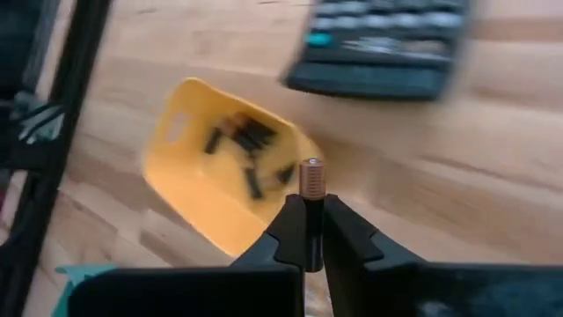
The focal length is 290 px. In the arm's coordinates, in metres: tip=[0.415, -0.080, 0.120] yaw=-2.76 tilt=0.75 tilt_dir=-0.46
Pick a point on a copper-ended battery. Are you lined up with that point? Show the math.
Copper-ended battery: at (310, 180)
Where the gripper would land, going straight down: (387, 210)
Gap right in the picture ≈ 0.005 m (measured in the arm's xy plane; from this camera angle, the point appears left of the landing spot)
Gap up in the picture ≈ 0.009 m
Picture right, in the arm's axes = (cos(yaw), sin(yaw)) = (cos(-2.76), sin(-2.76)) = (-0.928, -0.372)
Picture up, in the arm's axes = (-sin(yaw), cos(yaw)) = (0.372, -0.928)
Move = gap right · picture right + gap up · picture up = 0.005 · (-0.928, -0.372) + 0.009 · (0.372, -0.928) = (-0.001, -0.010) m
Target = tip + move = (0.415, -0.080) + (-0.001, -0.010) = (0.414, -0.090) m
Length of the move = √((-0.001)² + (-0.010)²) = 0.010 m
Lined up (within 0.02 m)? 0.010 < 0.02, so yes
